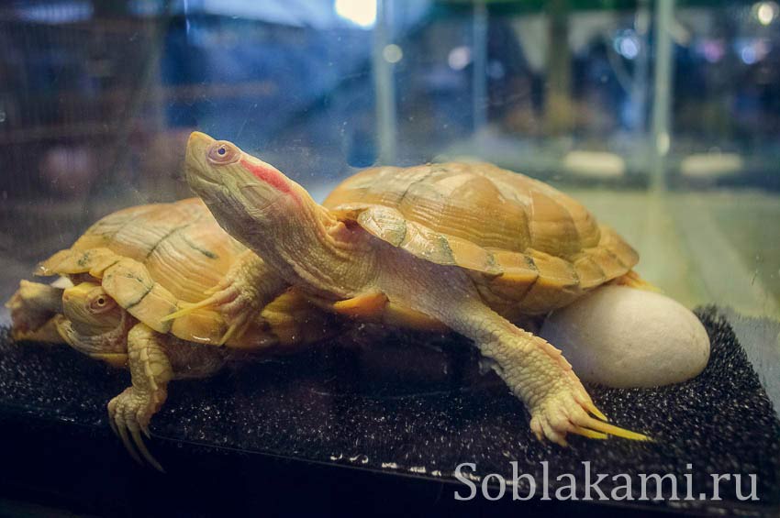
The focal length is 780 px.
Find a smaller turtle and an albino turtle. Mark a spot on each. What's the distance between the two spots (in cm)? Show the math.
Smaller turtle: pixel (152, 290), depth: about 37.7 cm
Albino turtle: pixel (431, 257), depth: about 35.9 cm
Difference in the image plane: about 13.5 cm
Depth difference = 37.7 - 35.9 = 1.8 cm
Distance = sqrt(difference in the image plane^2 + depth difference^2) = sqrt(13.5^2 + 1.8^2) = 13.6 cm
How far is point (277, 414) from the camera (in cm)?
36.5
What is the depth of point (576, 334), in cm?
39.1
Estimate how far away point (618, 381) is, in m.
0.380
